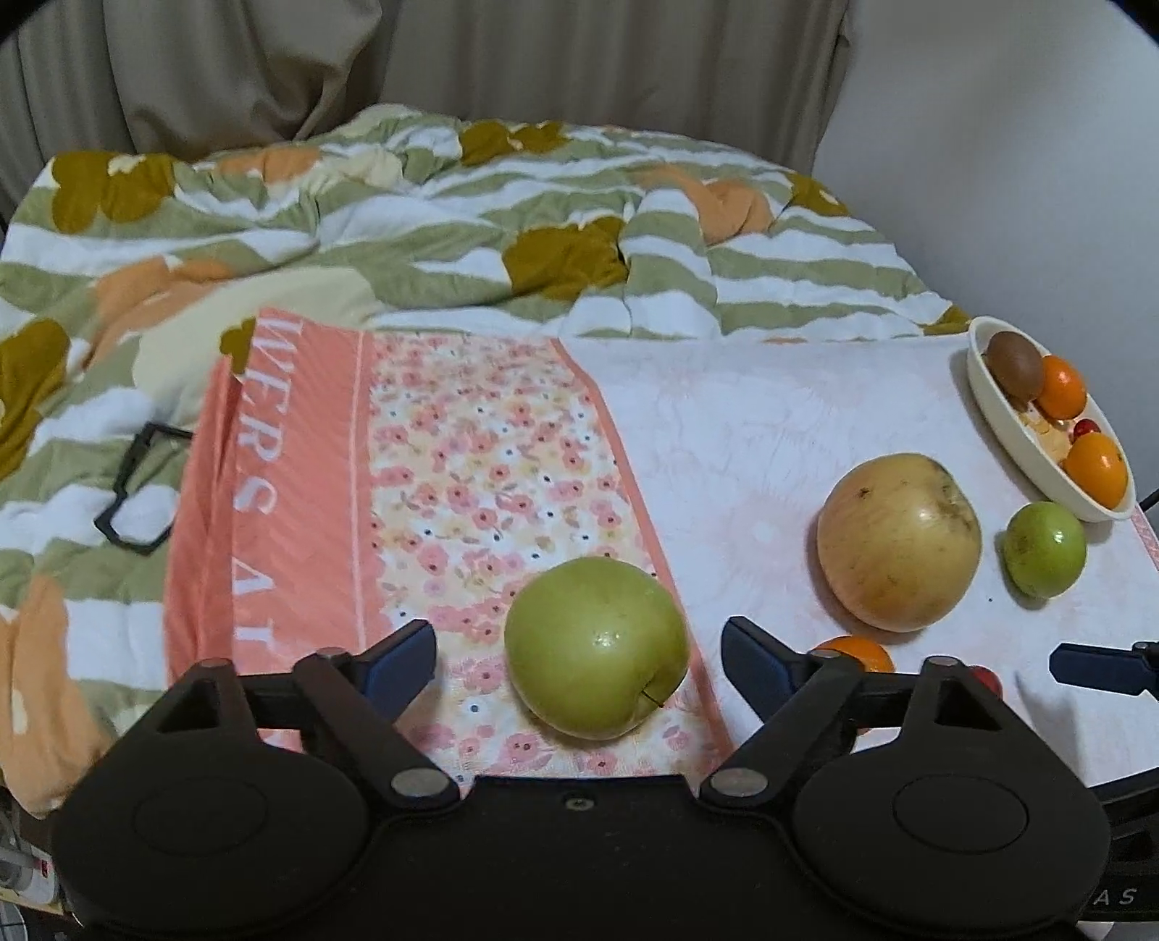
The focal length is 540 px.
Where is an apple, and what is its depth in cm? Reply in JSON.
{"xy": [596, 646], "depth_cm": 13.7}
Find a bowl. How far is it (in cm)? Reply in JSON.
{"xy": [1029, 442], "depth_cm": 24.8}
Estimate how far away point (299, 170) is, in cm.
64.5
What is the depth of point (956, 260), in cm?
82.9
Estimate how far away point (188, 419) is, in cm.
43.3
